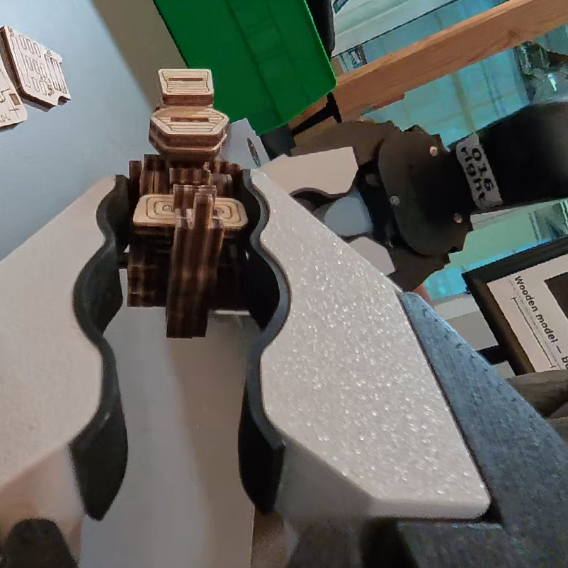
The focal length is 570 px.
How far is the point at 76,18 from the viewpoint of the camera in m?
0.26

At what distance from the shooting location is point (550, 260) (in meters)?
0.86

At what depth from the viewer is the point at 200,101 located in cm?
14.0

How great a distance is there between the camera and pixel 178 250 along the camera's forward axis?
11.3 centimetres

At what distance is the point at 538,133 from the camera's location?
10.47 inches

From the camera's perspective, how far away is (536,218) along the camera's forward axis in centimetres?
441.3
